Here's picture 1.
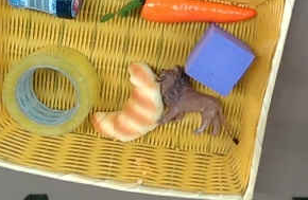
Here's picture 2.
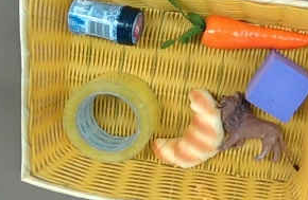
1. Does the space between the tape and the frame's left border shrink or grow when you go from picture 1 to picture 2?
grow
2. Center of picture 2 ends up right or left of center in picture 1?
left
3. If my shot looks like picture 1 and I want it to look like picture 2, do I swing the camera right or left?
left
